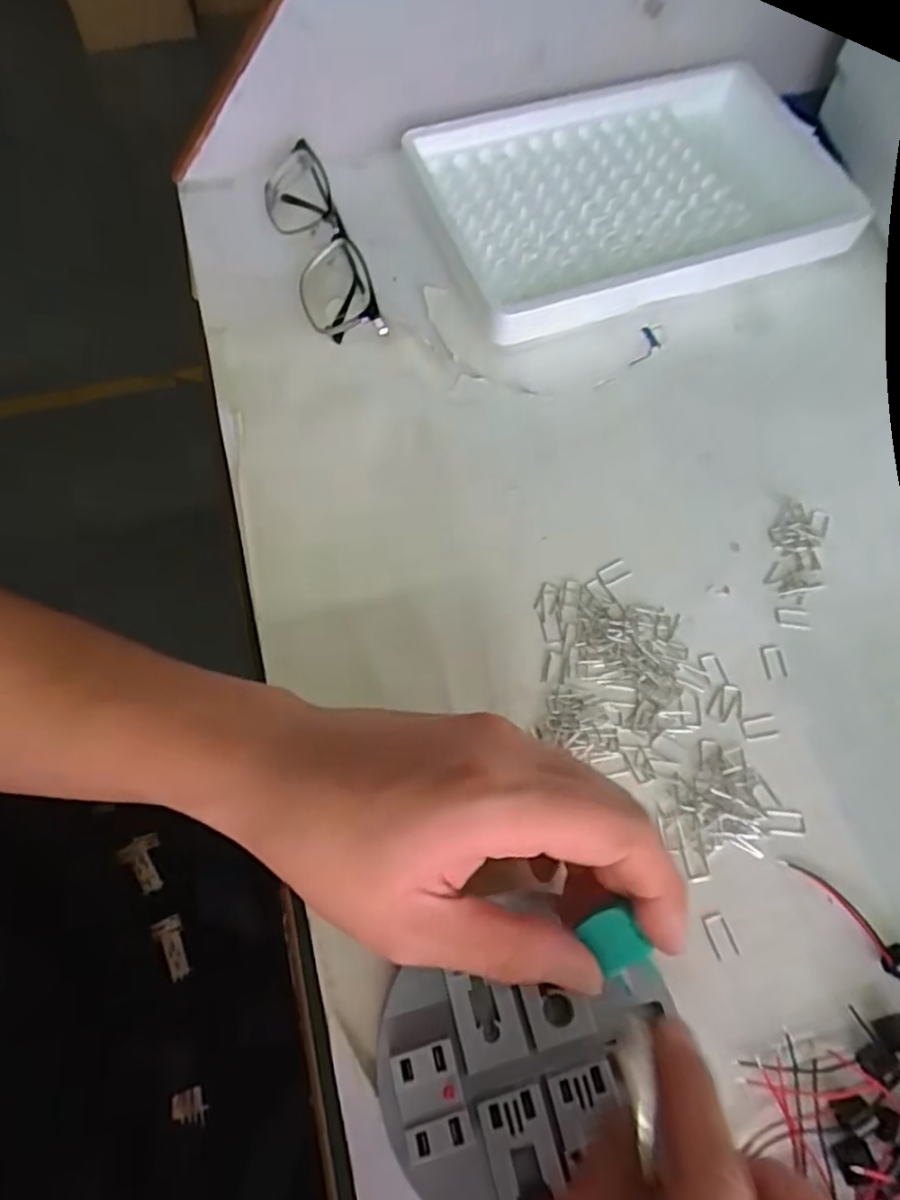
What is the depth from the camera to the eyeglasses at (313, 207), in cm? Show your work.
Opposite edges: (305, 140), (379, 335)
Actual span across the line of sight ~ 12.0 cm
Span in pixels = sqrt((379 - 305)**2 + (335 - 140)**2) = 209 px
Focal length ~ 690 px
Distance = focal length * actual span / span in pixels = 690 * 12.0 / 209 = 39.6 cm
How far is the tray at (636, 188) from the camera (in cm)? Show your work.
Opposite edges: (439, 247), (816, 141)
Actual span across the line of sight ~ 24.0 cm
Span in pixels = sqrt((816 - 439)**2 + (247 - 141)**2) = 392 px
Distance = focal length * actual span / span in pixels = 690 * 24.0 / 392 = 42.2 cm
